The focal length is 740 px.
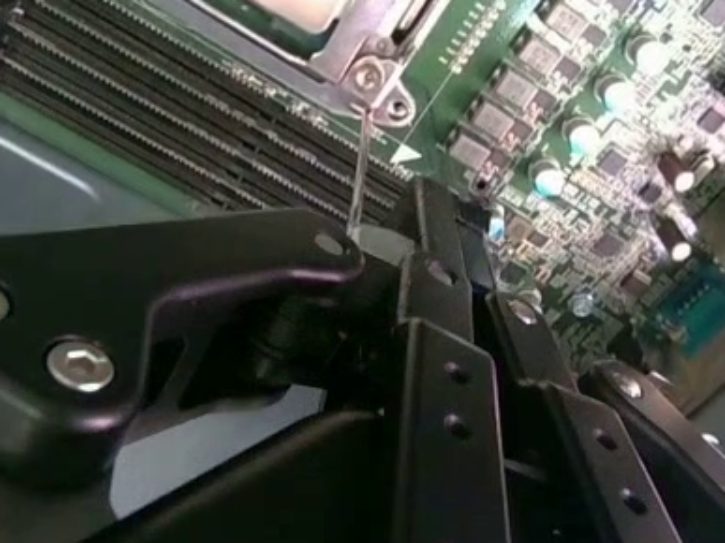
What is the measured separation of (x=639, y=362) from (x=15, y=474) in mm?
187

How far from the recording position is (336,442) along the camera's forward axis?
8.4 cm

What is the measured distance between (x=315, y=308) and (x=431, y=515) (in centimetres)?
4.3

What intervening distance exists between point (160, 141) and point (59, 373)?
151mm

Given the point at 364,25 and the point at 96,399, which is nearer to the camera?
the point at 96,399

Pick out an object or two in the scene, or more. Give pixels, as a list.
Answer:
- thin wire locking lever [362,167]

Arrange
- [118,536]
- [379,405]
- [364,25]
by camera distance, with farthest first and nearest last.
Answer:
1. [364,25]
2. [379,405]
3. [118,536]

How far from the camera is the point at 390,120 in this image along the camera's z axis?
203mm

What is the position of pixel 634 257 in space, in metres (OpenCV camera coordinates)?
(0.082, -0.004, 0.221)

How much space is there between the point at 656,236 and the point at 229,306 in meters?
0.16

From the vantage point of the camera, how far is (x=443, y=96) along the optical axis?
0.20m

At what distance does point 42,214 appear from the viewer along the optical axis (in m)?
0.20

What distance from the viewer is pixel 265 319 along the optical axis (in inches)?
4.10

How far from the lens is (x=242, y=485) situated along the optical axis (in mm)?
73

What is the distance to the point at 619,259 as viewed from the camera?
22.1 centimetres

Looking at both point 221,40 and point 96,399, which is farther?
point 221,40

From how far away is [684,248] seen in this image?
8.07 inches

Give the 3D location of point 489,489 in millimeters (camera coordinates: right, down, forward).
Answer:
(13, 23, 76)
